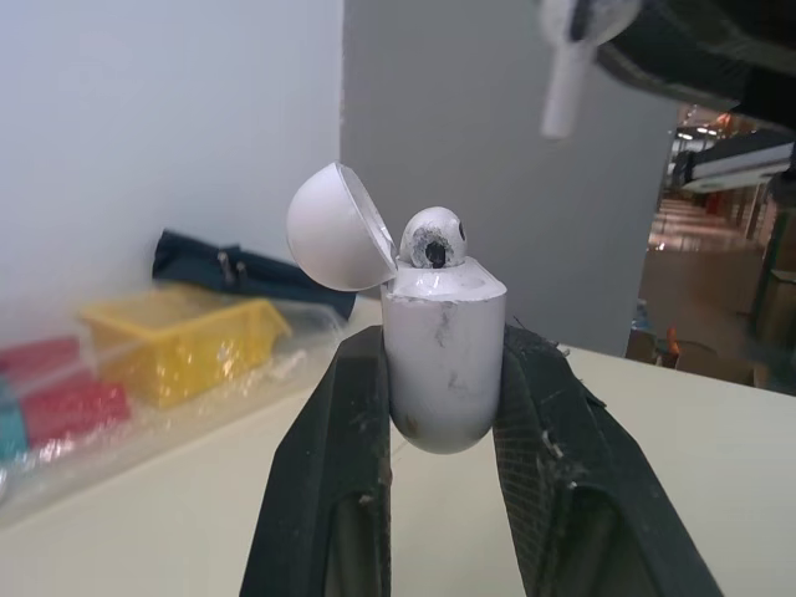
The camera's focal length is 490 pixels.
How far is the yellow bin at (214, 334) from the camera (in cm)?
49.5
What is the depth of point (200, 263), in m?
0.562
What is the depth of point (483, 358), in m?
0.077
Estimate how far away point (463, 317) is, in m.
0.074
